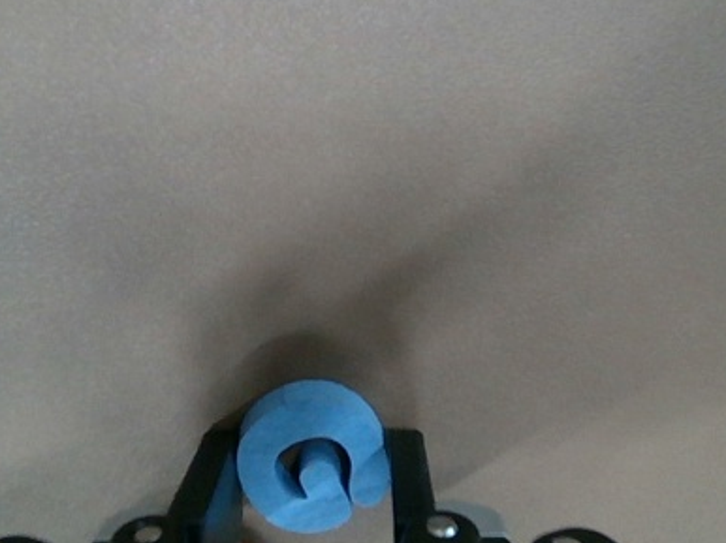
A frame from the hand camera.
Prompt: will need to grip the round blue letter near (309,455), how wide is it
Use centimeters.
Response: roughly 3.0 centimeters

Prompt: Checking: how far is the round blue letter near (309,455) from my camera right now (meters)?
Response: I'd estimate 0.146 meters.

